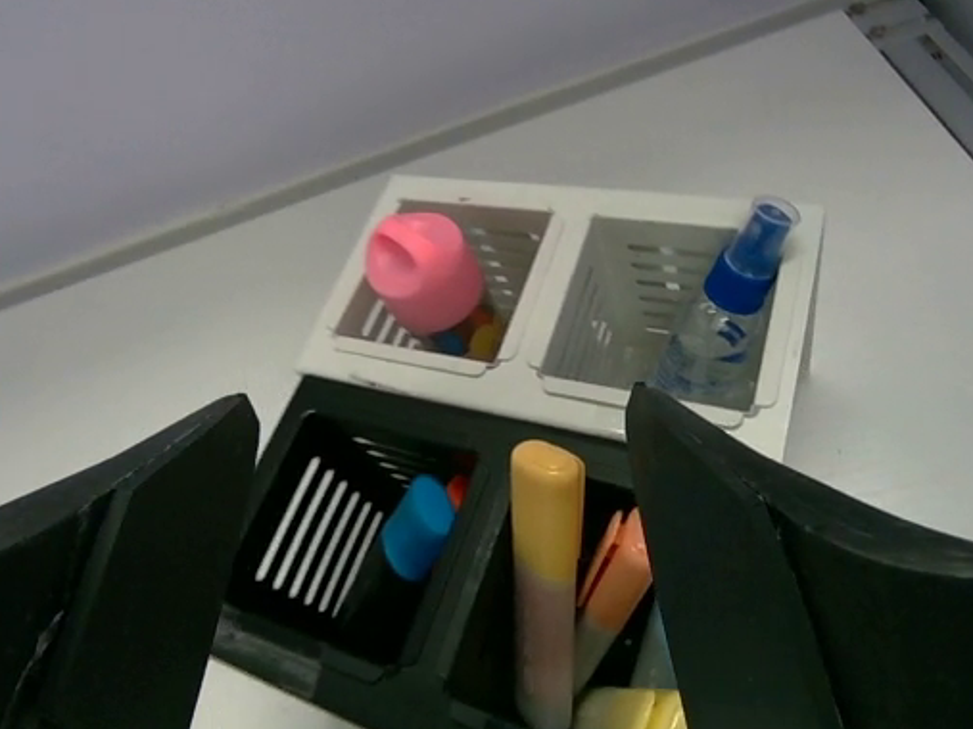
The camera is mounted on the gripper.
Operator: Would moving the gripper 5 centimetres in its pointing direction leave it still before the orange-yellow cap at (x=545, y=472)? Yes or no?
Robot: no
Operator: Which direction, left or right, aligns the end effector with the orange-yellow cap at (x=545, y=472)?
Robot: right
